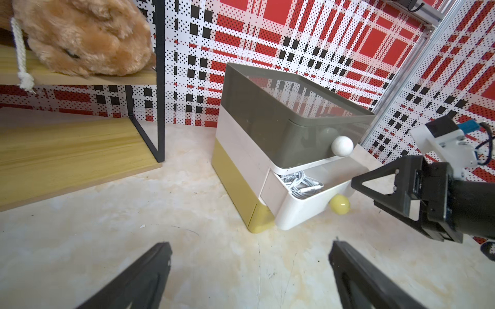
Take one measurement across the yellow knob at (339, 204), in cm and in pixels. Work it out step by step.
True span ≈ 2.7 cm
Opposite edges: (333, 211), (347, 198)
Span in the image = √((347 − 333)² + (211 − 198)²) = 19 px
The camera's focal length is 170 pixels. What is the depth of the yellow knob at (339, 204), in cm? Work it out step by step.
Distance = focal length × true span ÷ span in the image = 170 × 2.7 ÷ 19 = 24.2 cm
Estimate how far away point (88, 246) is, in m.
0.23
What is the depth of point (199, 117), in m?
0.57
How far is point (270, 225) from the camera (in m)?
0.32
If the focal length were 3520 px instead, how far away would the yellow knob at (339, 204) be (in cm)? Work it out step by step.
Distance = focal length × true span ÷ span in the image = 3520 × 2.7 ÷ 19 = 500.2 cm
